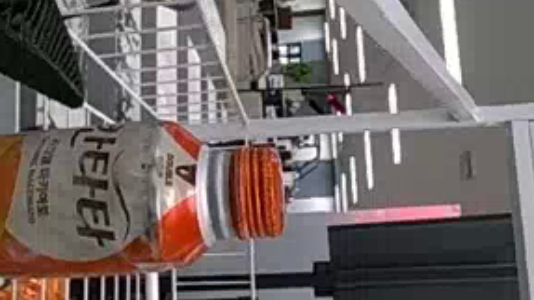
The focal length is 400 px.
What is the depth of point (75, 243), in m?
0.149
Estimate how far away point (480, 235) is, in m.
1.308
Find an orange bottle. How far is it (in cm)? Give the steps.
Location: (99, 200)
Edges: (108, 126), (117, 273)
Span in the image = √((117 − 108)² + (273 − 126)²) = 147 px
Physical span ≈ 5.8 cm
Depth = focal length × physical span ÷ span in the image = 400 × 5.8 ÷ 147 = 15.8 cm
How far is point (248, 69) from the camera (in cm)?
765.2
